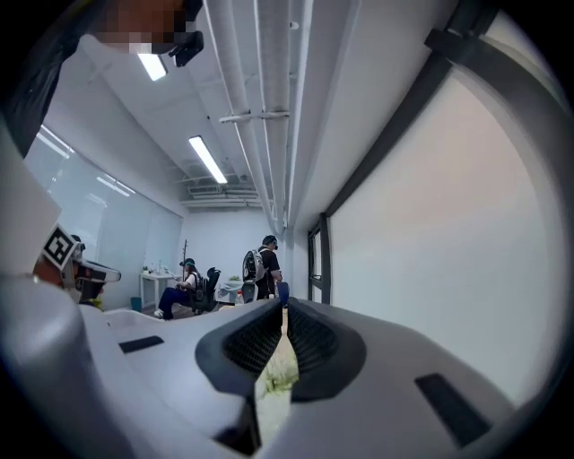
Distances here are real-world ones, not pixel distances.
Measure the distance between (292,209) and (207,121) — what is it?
6.945 feet

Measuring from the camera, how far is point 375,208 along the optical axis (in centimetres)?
74.4

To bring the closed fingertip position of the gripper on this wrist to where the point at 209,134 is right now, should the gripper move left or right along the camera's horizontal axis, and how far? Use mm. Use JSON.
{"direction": "left", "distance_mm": 1410}

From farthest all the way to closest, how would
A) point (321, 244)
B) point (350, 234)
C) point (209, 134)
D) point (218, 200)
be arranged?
1. point (218, 200)
2. point (209, 134)
3. point (321, 244)
4. point (350, 234)

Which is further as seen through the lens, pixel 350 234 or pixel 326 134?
pixel 350 234

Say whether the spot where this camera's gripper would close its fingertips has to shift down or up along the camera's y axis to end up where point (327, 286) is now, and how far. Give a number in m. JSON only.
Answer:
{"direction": "down", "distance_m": 0.553}

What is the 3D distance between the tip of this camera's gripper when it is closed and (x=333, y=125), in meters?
0.74

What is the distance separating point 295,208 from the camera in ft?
6.78

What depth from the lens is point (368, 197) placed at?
81.5 centimetres

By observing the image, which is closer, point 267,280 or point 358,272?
point 358,272

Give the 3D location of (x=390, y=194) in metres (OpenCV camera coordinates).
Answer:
(0.552, -0.201, 0.600)

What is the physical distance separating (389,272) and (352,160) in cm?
69.7

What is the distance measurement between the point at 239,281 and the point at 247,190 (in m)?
2.26

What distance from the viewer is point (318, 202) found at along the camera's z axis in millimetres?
1339

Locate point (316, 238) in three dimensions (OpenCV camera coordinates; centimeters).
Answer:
(50.9, 11.9, 226.7)

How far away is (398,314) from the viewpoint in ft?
1.59

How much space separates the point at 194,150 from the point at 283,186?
7.824 ft

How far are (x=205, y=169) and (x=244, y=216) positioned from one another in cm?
156.5

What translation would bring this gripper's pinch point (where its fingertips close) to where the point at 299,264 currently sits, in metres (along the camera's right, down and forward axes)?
(0.239, 0.540, 2.280)

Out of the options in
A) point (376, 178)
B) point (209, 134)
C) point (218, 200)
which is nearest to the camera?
point (376, 178)

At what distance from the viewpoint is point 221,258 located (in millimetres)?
3309

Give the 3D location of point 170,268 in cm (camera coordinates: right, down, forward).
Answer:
(-304.2, 96.5, 288.4)

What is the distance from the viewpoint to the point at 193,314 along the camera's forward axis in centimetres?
222.6

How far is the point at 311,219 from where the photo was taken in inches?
73.00

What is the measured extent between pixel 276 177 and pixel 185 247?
11.559 ft

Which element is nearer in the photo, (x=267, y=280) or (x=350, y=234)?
(x=350, y=234)

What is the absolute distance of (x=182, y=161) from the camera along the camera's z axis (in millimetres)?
2480
